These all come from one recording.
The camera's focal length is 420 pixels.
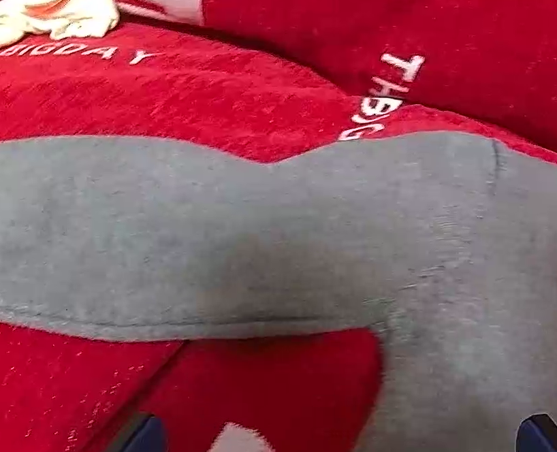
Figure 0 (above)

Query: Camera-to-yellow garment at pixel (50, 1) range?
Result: 13.2 inches
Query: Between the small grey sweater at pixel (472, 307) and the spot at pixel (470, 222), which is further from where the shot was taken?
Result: The spot at pixel (470, 222)
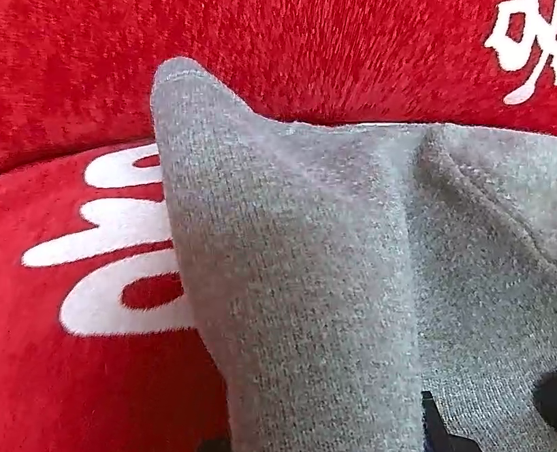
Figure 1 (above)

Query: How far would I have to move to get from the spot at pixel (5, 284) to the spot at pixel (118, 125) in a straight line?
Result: 5.8 inches
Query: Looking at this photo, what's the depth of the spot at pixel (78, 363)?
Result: 7.8 inches
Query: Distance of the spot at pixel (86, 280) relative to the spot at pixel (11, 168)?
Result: 6.4 inches
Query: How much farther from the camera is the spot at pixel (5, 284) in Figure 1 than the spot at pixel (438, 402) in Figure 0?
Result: 4.0 inches
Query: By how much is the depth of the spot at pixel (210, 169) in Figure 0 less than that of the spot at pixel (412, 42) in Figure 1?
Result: 2.7 inches
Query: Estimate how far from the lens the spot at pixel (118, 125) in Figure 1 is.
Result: 12.3 inches
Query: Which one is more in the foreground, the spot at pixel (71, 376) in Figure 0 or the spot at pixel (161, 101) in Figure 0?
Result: The spot at pixel (71, 376) in Figure 0
